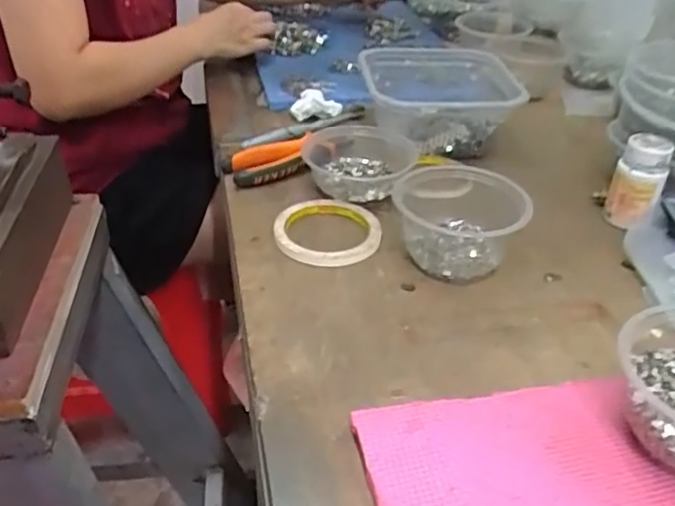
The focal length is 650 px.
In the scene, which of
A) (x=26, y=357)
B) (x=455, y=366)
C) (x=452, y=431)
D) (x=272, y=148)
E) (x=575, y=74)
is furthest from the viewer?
(x=575, y=74)

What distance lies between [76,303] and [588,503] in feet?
1.581

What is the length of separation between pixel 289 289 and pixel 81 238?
0.841 feet

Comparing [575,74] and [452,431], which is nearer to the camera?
[452,431]

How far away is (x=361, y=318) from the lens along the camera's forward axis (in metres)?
0.510

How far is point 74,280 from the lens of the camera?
0.617 meters

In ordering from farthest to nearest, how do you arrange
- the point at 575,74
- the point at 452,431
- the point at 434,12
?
the point at 434,12 → the point at 575,74 → the point at 452,431

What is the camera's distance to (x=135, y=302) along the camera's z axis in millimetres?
786

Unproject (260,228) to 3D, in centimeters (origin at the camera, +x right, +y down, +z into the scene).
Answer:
(-7.1, -2.3, 59.9)

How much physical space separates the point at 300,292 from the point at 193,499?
0.672 meters

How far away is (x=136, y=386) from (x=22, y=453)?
1.155 ft

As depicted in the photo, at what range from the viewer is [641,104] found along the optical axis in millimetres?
633

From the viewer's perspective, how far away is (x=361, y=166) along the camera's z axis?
668mm

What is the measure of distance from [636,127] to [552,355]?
0.925 ft

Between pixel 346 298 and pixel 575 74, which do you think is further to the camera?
pixel 575 74

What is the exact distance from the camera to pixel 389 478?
37.8 centimetres

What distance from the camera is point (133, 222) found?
37.46 inches

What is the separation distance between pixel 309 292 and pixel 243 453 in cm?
79.5

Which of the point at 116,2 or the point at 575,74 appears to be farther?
the point at 575,74

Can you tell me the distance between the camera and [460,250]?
1.839 ft

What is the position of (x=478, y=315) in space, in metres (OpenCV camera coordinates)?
(0.113, 0.050, 0.519)

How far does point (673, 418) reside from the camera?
375 millimetres

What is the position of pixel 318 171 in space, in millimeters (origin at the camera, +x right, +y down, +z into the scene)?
(-19, -81, 642)
